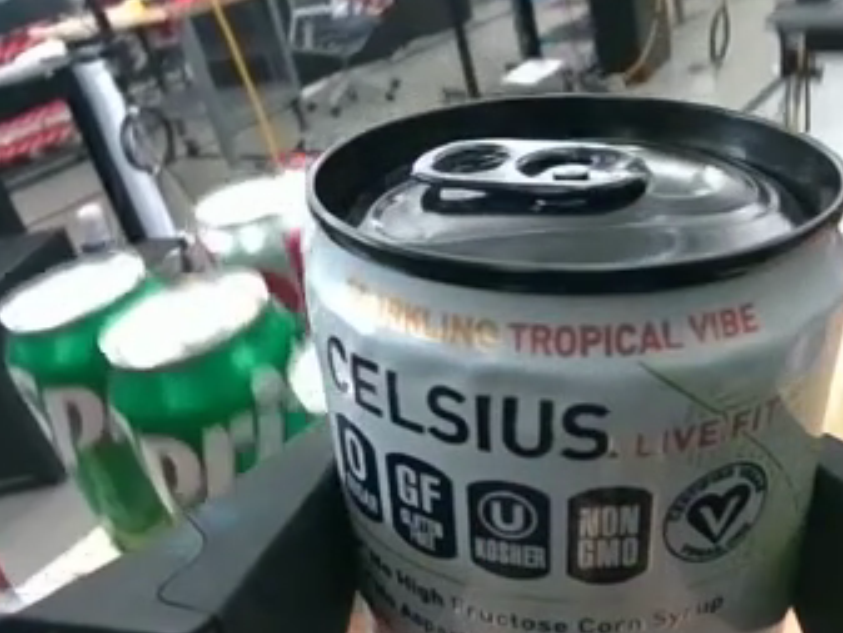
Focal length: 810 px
Would shoving the tall can located at (581, 268) leftward bring it closer to the middle of the picture?
Yes
Sweeping across the image from its right edge, which of the tall can located at (581, 268) or the green can located at (61, 306) would the gripper draw level with first?
The tall can
If the tall can located at (581, 268) were picked up and set down right beside the green can located at (61, 306), would it have moved mostly toward the camera or away from the camera?
Away from the camera
